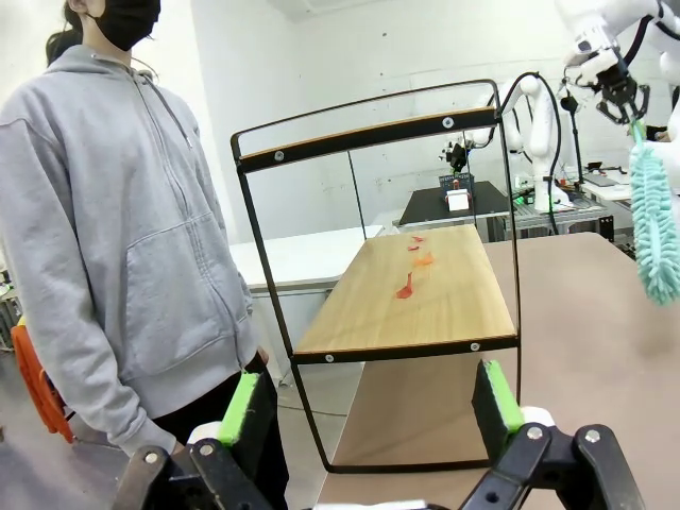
Camera distance of the point at (600, 36)? (in centimeters) Answer in JSON. -> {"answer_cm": 51.5}
Estimate how far from the lens the shelf at (425, 293) is. (in centimeters) Answer in JSON. -> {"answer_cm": 40.8}
depth of the point at (86, 165)
(in centimeters) Answer in JSON. -> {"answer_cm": 39.6}
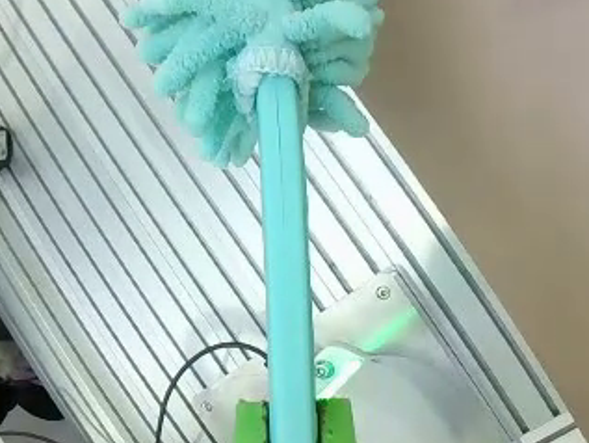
Camera distance of the duster handle at (283, 244)? (in centimeters) Answer in JSON. -> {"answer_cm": 13.6}
Estimate how far from the lens the point at (372, 349) is. (in centimeters) Answer in JSON. -> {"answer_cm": 53.5}
depth of the point at (491, 97)
(in centimeters) Answer in JSON. -> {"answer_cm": 35.1}
